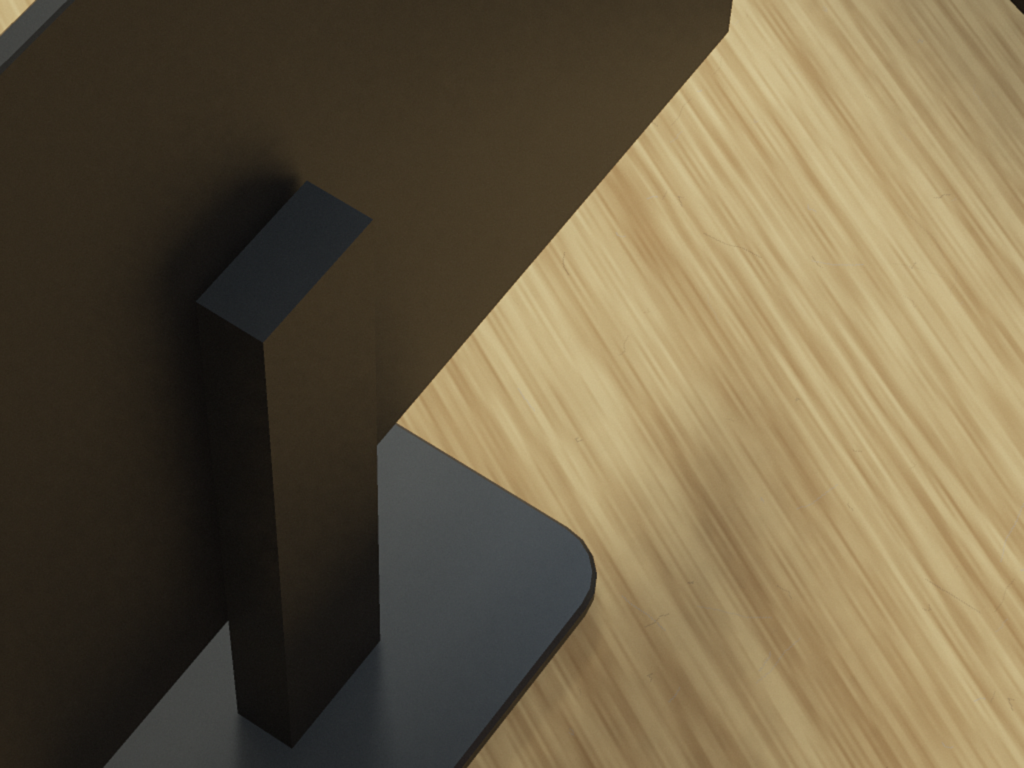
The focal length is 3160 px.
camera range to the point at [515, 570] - 120.0 centimetres
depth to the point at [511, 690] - 117.2 centimetres
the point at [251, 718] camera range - 115.9 centimetres
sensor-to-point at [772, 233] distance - 130.1 centimetres
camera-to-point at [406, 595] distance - 119.3 centimetres
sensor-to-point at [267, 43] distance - 89.1 centimetres
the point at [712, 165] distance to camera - 131.9 centimetres
